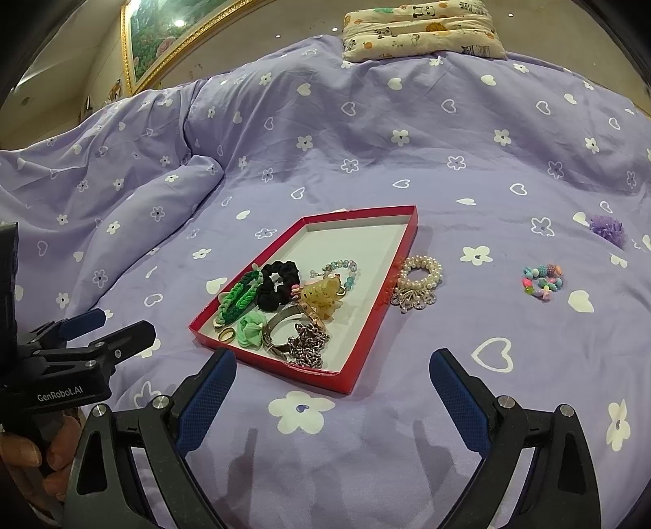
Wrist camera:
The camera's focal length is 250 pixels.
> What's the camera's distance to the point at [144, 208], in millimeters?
530 mm
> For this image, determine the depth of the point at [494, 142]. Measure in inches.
15.9 in
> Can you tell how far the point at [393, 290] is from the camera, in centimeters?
25.2 cm
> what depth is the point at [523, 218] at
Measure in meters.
0.294 m
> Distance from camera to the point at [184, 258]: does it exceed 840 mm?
no
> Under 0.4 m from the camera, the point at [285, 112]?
no
